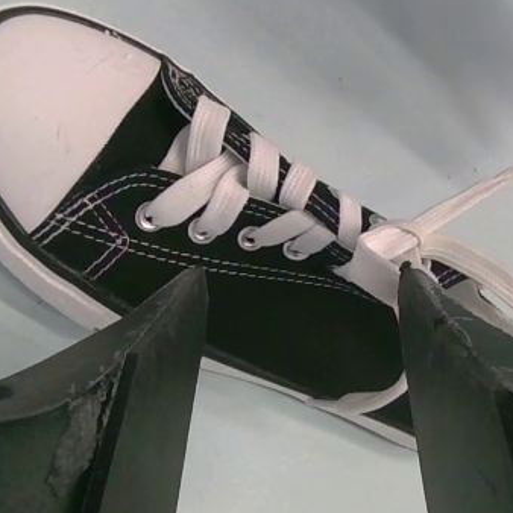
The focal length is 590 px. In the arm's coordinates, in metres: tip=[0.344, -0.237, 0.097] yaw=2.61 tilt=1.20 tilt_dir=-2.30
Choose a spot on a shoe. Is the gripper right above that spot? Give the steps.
Shoe: pixel (87, 157)
Spot straight below the gripper: (226, 309)
Offset right in the image: about -0.049 m
Offset up in the image: about 0.041 m
Image right, in the arm's axes = (cos(yaw), sin(yaw)) = (cos(2.61), sin(2.61)) = (-0.862, 0.507)
Image up, in the arm's axes = (-sin(yaw), cos(yaw)) = (-0.507, -0.862)
Move = offset right * image right + offset up * image up = -0.049 * (-0.862, 0.507) + 0.041 * (-0.507, -0.862) = (0.021, -0.060) m
Target = tip + move = (0.344, -0.237) + (0.021, -0.060) = (0.365, -0.297) m
Distance to move = sqrt(0.021^2 + (-0.060)^2) = 0.064 m
Lined up (within 0.02 m)? 0.064 >= 0.02, so no
